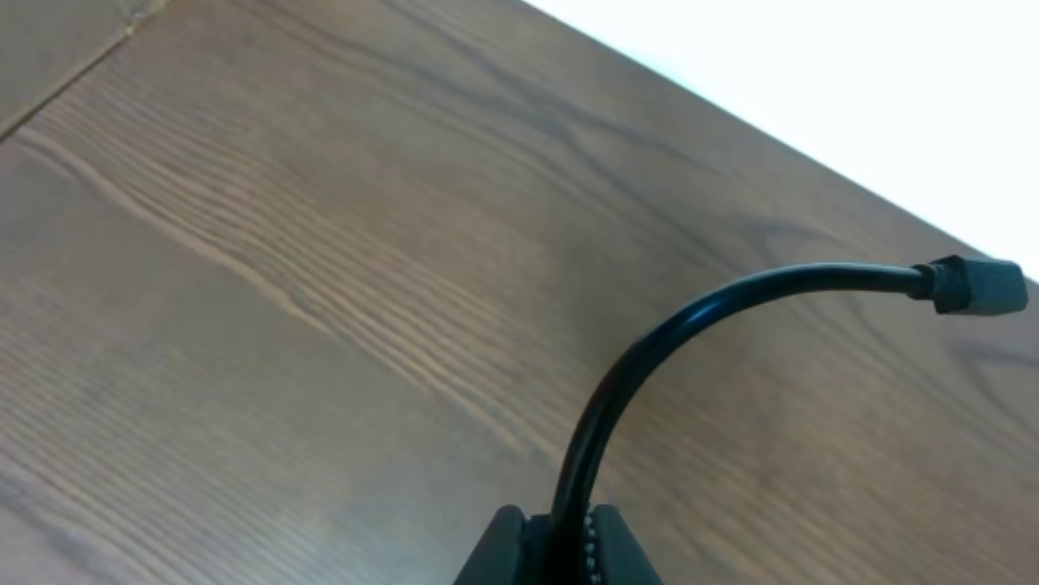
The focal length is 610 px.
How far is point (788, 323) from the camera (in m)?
0.482
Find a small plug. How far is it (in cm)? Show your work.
Location: (974, 285)
Opposite edges: (968, 259), (968, 314)
Size in the image = 314 - 259 = 55 px
Physical size ~ 1.0 cm
Depth = focal length * physical size / size in the image = 610 * 1.0 / 55 = 11.1 cm
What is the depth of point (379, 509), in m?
0.399
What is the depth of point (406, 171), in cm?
48.7
